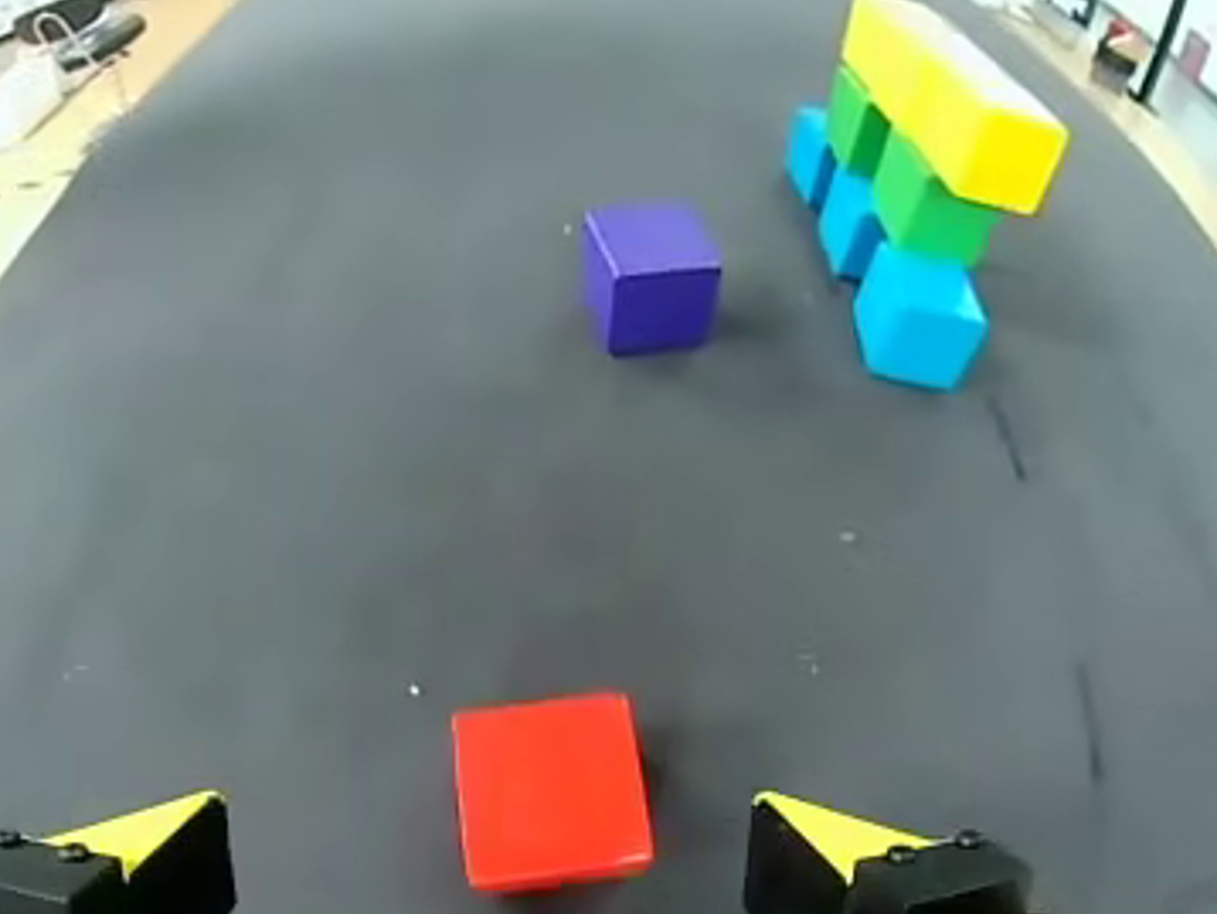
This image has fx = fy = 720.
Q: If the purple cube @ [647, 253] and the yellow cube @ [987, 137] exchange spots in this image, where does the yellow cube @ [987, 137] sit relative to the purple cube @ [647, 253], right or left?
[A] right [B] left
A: [B] left
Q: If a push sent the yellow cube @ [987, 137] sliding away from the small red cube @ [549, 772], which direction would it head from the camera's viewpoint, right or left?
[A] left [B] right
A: [B] right
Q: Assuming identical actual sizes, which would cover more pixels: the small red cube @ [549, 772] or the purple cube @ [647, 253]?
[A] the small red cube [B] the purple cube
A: [A] the small red cube
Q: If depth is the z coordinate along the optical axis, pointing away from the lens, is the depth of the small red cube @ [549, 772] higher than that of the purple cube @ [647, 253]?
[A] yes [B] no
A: [B] no
